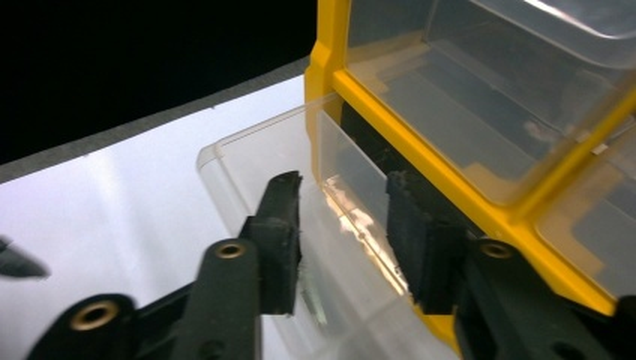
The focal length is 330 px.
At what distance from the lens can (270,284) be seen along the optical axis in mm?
80

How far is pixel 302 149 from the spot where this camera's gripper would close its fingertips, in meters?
0.097

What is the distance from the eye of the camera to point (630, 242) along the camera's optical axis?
0.322ft

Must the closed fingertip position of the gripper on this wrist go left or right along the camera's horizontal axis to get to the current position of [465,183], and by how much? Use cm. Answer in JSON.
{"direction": "right", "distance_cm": 5.5}

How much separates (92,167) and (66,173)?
2.1 centimetres

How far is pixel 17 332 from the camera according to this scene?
0.212m

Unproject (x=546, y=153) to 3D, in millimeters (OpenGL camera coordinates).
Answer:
(75, 8, -105)

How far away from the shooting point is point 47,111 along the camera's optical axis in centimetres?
73.9

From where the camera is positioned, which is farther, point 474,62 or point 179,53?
point 179,53

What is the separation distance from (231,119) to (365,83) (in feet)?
0.644

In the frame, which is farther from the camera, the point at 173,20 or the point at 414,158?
the point at 173,20

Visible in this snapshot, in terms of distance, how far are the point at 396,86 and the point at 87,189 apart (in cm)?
27.3

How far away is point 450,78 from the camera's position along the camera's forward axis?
0.127 meters

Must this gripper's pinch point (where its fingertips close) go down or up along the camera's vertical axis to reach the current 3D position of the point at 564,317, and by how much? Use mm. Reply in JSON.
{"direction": "down", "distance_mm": 18}

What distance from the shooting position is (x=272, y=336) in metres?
0.212

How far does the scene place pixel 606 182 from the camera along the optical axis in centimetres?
9.7

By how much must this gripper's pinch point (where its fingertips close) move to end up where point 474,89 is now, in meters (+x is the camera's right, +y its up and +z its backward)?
(0.049, 0.040, -0.008)

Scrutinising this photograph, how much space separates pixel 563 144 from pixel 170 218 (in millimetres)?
259

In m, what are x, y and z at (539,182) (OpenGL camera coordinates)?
(0.077, -0.001, -0.113)

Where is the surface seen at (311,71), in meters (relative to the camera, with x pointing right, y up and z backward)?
(-0.004, 0.066, -0.198)

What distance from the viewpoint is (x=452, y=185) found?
143 millimetres

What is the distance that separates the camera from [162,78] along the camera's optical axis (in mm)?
830

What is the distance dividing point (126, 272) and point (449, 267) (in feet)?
0.774

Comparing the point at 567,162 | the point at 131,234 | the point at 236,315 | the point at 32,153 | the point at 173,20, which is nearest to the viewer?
the point at 236,315

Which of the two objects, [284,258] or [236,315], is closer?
[236,315]

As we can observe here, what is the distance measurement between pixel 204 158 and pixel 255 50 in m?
0.837

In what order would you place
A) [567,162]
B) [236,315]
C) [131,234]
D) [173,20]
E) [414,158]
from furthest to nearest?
[173,20] → [131,234] → [414,158] → [567,162] → [236,315]
